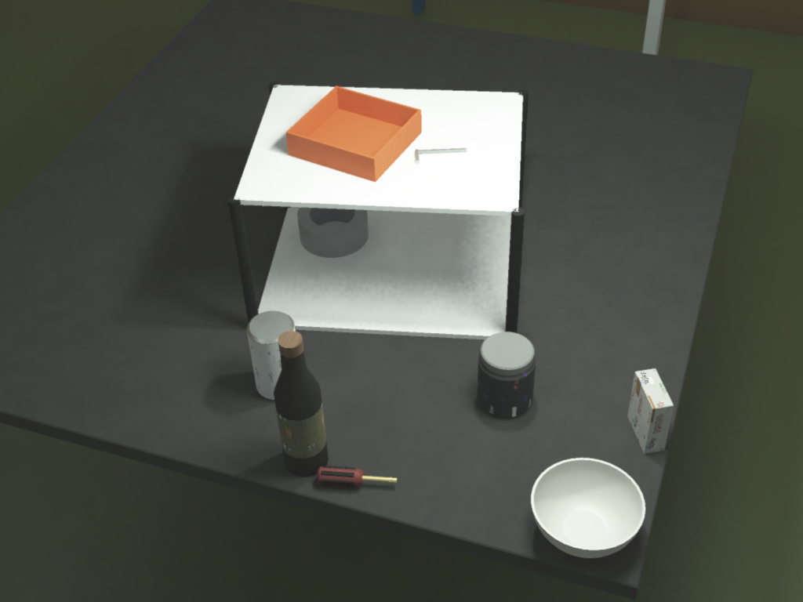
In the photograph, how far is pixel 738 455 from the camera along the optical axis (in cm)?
229.7

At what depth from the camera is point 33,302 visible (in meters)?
1.735

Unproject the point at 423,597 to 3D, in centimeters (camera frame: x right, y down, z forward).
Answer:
(4.1, 56.3, 206.6)

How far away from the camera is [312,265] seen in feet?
5.811

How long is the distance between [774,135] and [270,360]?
214.9cm

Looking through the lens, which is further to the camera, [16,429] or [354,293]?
[16,429]

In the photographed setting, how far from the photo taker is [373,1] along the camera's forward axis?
381.8 cm

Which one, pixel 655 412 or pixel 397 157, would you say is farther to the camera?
pixel 397 157

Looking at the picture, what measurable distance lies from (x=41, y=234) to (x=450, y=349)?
750 millimetres

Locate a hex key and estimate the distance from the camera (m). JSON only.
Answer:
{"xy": [437, 151], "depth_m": 1.576}

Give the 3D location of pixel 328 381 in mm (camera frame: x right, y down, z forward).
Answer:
(-107, 117, 1592)

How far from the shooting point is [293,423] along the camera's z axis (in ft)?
4.560

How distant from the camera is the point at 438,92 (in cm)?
170.1

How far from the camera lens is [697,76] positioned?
2.177 m

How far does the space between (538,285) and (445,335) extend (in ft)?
0.621

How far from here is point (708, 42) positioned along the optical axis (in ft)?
11.637

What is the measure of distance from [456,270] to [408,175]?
0.847 feet

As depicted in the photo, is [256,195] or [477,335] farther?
[477,335]
